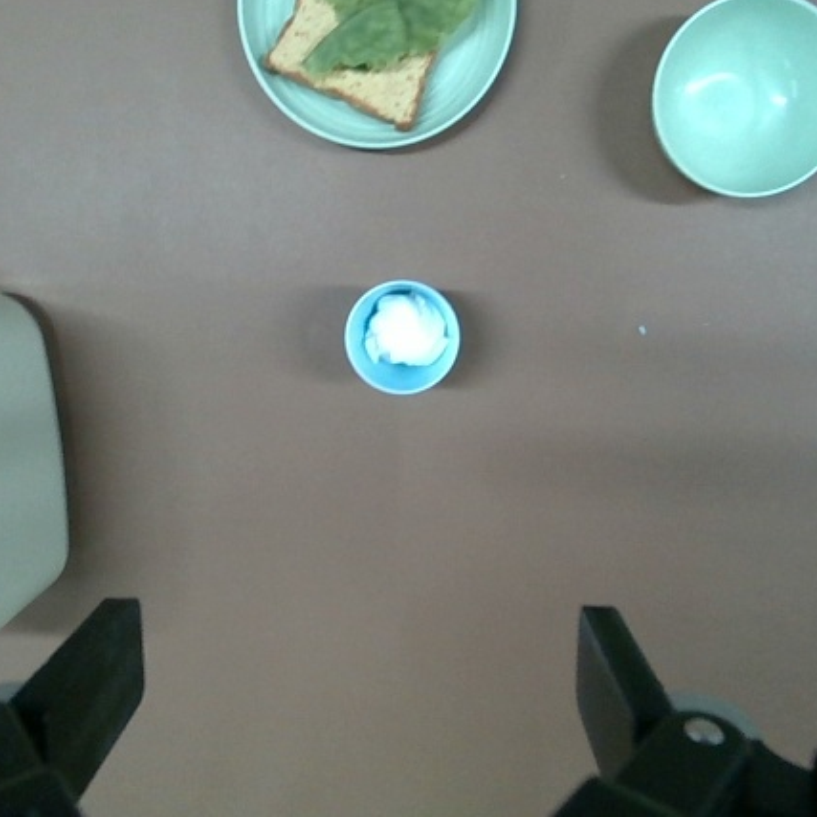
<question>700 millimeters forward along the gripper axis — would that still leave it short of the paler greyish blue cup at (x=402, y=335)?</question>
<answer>No.</answer>
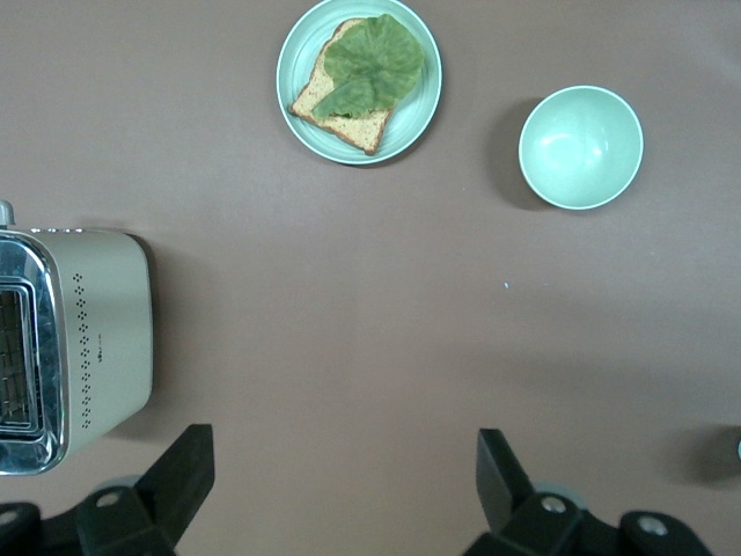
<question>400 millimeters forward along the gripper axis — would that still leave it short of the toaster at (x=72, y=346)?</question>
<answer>No.</answer>
